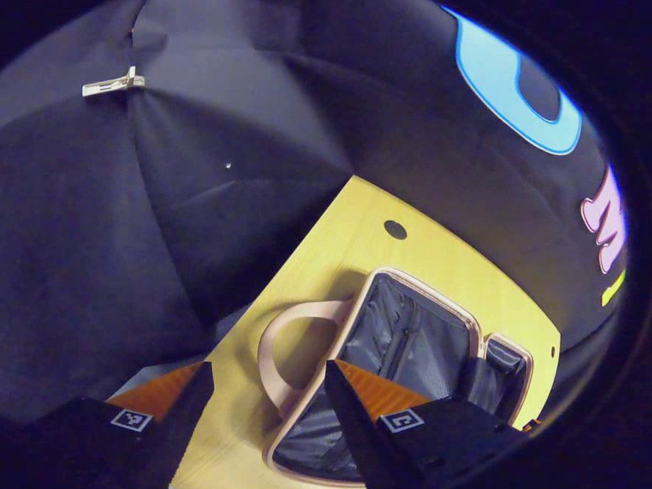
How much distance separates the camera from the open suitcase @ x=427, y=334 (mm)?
It's roughly 285 mm from the lens.

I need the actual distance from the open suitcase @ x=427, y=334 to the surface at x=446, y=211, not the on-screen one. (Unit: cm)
Best guess: 35.9 cm.

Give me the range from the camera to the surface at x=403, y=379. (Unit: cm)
I'd estimate 23.4 cm.

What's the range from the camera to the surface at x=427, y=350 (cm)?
Depth: 26.9 cm.

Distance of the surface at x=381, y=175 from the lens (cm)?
Maybe 54.0 cm.

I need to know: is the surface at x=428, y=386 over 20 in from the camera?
Nope

